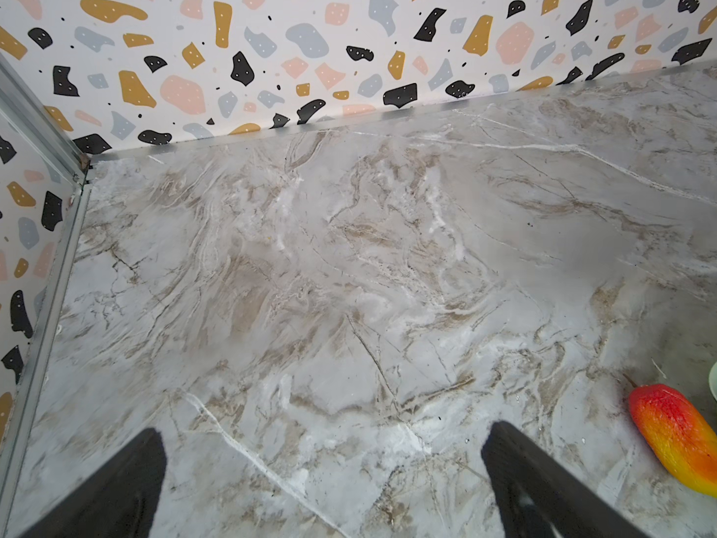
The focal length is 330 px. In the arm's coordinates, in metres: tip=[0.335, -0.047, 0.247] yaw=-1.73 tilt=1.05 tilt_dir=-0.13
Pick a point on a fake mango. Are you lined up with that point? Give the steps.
Fake mango: pixel (682, 440)
Spot straight below the gripper: (336, 476)
Offset right in the picture: about 0.279 m
Offset up in the picture: about 0.018 m
Picture right, in the arm's axes = (cos(yaw), sin(yaw)) = (cos(-1.73), sin(-1.73)) = (-0.159, -0.987)
Picture up, in the arm's axes = (-sin(yaw), cos(yaw)) = (0.987, -0.159)
Move = offset right * picture right + offset up * picture up = 0.279 * (-0.159, -0.987) + 0.018 * (0.987, -0.159) = (-0.027, -0.278) m
Target = tip + move = (0.335, -0.047) + (-0.027, -0.278) = (0.308, -0.325) m
Length of the move = sqrt((-0.027)^2 + (-0.278)^2) = 0.279 m
Lined up (within 0.02 m)? 0.279 >= 0.02, so no
